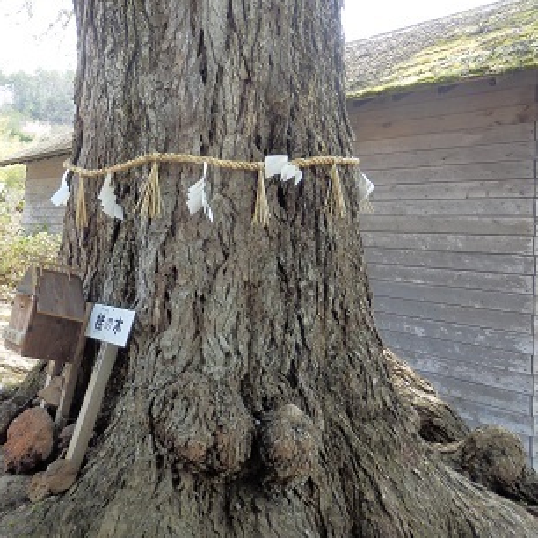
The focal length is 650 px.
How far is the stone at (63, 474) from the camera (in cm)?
220.7
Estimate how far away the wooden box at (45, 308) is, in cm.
236.5
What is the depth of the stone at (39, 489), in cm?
221.1
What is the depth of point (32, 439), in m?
2.37
